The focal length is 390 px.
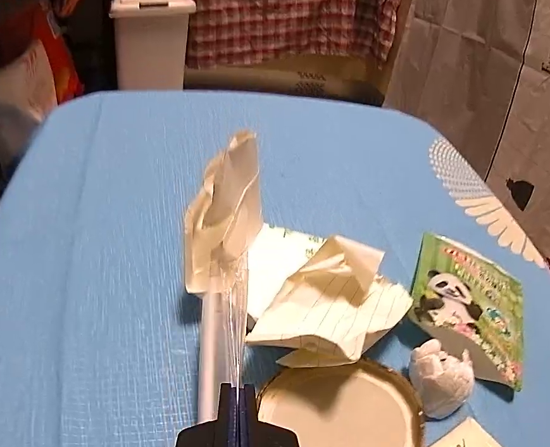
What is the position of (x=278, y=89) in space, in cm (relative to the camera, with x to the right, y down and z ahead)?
(1.9, -45.2, 125.9)

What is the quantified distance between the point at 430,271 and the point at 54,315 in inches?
9.17

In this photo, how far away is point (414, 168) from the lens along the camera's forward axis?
14.97 inches

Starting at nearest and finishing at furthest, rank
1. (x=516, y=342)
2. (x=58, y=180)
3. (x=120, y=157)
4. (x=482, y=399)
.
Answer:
1. (x=482, y=399)
2. (x=516, y=342)
3. (x=58, y=180)
4. (x=120, y=157)

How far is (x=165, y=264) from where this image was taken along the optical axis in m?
0.221

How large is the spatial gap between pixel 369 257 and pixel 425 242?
0.109m

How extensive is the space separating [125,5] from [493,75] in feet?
2.559

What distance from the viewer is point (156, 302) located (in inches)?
7.87

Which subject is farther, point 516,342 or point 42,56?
point 42,56

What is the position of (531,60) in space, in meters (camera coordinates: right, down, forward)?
(0.461, -0.316, 0.547)

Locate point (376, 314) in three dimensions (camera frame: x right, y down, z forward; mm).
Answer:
(52, 44, 189)

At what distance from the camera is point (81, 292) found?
0.194 m

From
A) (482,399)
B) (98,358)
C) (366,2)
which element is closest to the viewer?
(98,358)

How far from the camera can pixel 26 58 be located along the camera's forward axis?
42.8 centimetres

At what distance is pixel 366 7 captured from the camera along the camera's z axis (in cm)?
103.4

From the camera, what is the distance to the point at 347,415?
17.0 centimetres

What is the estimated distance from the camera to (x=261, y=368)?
18.2 centimetres

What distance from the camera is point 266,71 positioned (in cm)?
120.4

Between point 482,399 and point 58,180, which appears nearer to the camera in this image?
point 482,399

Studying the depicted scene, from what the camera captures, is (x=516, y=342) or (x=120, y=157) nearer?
(x=516, y=342)

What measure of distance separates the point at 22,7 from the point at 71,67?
1.515 feet

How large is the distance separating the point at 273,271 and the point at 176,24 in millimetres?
787

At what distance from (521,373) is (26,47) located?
0.696 metres
